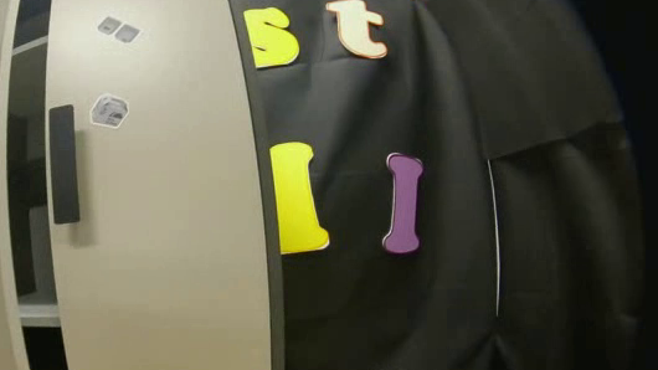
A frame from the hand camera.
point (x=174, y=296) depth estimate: 13.3 inches
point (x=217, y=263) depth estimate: 14.1 inches
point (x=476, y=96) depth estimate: 47.9 inches
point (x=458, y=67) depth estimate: 48.5 inches
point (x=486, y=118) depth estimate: 47.0 inches
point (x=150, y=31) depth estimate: 15.3 inches
